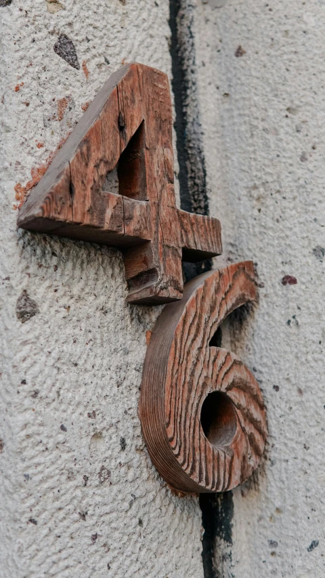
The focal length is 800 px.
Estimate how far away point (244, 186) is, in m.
0.637
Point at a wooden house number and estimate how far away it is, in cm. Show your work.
Location: (153, 249)
Edges: (99, 93), (231, 486)
Apparent size = sqrt((231 - 99)^2 + (486 - 93)^2) = 415 px
Physical size ≈ 28.3 cm
Distance = focal length * physical size / apparent size = 800 * 28.3 / 415 = 54.6 cm
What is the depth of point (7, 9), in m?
0.522
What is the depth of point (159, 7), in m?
0.636
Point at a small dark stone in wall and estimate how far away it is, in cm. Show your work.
Location: (66, 51)
Edges: (59, 36), (78, 70)
Apparent size = sqrt((78 - 59)^2 + (70 - 36)^2) = 39 px
Physical size ≈ 2.6 cm
Distance = focal length * physical size / apparent size = 800 * 2.6 / 39 = 53.3 cm
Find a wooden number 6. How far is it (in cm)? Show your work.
Location: (202, 389)
Edges: (200, 491), (204, 274)
Apparent size = sqrt((204 - 200)^2 + (491 - 274)^2) = 217 px
Physical size ≈ 15.1 cm
Distance = focal length * physical size / apparent size = 800 * 15.1 / 217 = 55.7 cm
